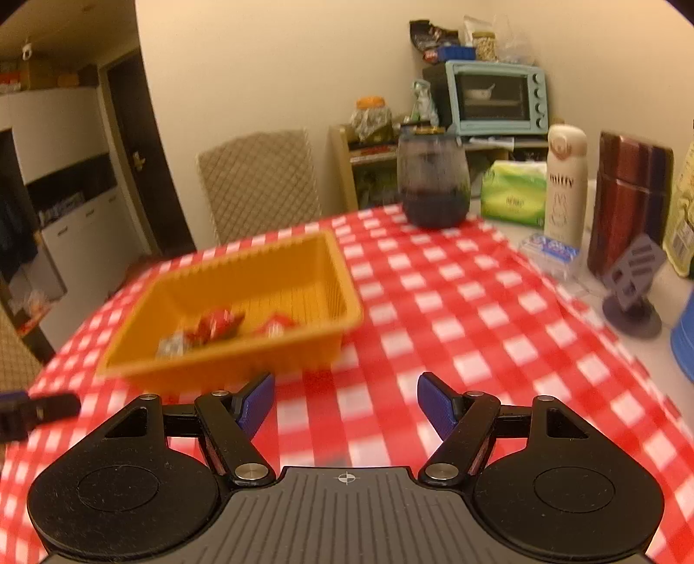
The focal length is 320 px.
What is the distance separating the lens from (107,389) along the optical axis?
324 mm

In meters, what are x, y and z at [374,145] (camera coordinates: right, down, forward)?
(0.103, -0.576, 1.117)

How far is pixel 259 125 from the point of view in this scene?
3.966 ft

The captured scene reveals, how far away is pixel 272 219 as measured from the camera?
3.928 ft

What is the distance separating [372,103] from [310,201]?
467mm

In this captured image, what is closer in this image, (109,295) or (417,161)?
(417,161)

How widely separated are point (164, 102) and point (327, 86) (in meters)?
0.736

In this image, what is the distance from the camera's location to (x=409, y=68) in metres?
1.144

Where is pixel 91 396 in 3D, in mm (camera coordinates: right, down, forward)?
(-337, 128, 315)

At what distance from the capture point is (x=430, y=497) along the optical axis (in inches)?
1.95

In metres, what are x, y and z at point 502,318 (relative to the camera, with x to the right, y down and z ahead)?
(0.168, 0.020, 0.322)

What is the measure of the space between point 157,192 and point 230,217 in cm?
225.7

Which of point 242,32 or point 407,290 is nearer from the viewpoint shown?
point 407,290

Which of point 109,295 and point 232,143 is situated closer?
point 232,143

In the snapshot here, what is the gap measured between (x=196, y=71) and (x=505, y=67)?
126.7 cm

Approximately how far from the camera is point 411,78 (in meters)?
1.166

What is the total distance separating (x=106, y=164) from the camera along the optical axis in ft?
7.491

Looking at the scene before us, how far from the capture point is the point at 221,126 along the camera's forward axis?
3.885ft

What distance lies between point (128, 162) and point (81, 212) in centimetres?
89.3

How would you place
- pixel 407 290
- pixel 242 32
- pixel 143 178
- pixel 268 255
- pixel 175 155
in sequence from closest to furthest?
pixel 407 290, pixel 268 255, pixel 242 32, pixel 175 155, pixel 143 178

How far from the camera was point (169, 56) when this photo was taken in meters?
0.964

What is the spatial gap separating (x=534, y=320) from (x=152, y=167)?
11.076 feet

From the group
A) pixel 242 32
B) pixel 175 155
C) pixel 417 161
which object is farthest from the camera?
pixel 175 155
